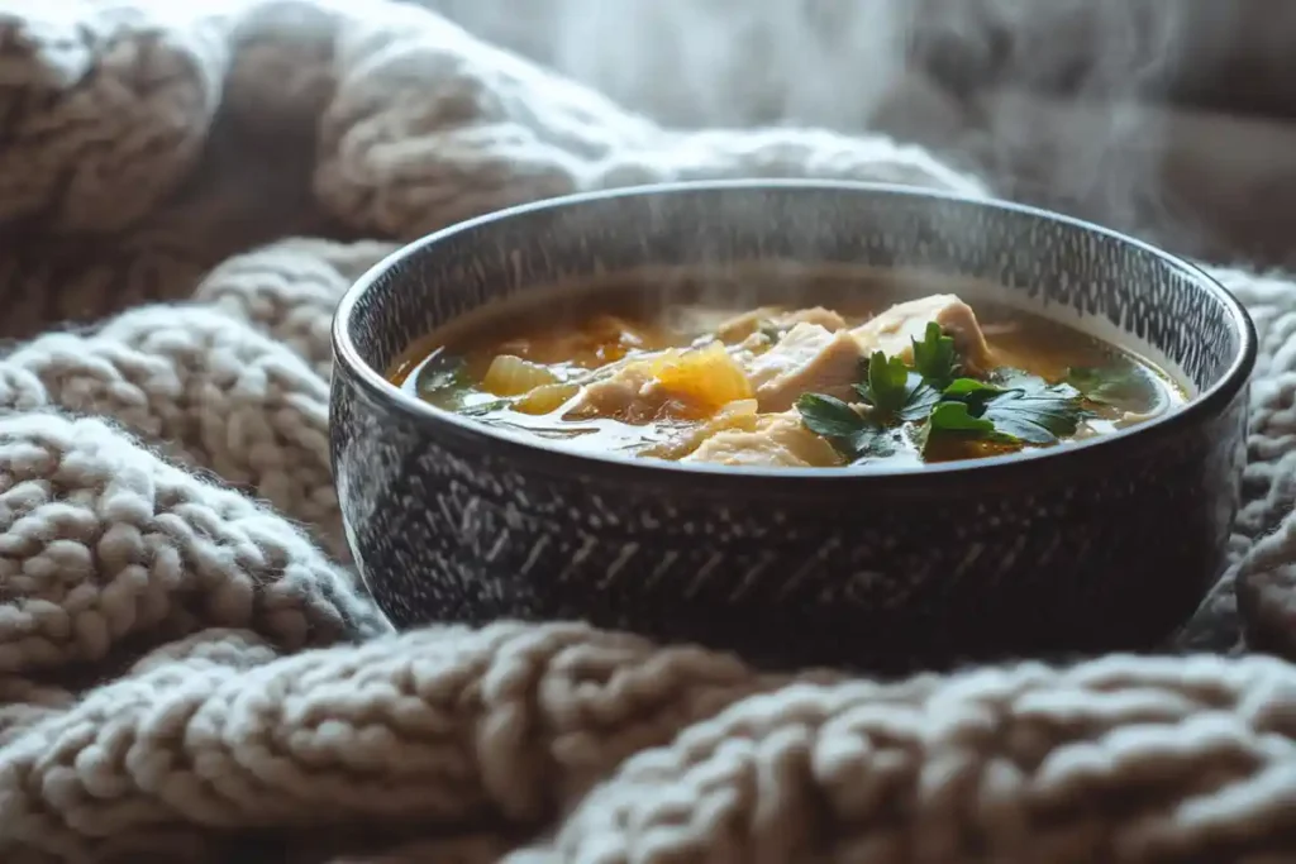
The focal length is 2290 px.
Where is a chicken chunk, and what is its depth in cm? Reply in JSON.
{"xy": [666, 387], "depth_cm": 44.2}
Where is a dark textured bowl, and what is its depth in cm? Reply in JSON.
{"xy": [799, 525], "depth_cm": 35.1}
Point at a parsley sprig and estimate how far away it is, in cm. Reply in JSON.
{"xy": [942, 402], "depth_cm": 42.6}
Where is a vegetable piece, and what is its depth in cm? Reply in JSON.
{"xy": [701, 377], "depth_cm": 44.2}
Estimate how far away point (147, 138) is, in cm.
54.4
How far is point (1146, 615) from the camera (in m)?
0.378
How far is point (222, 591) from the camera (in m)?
0.424
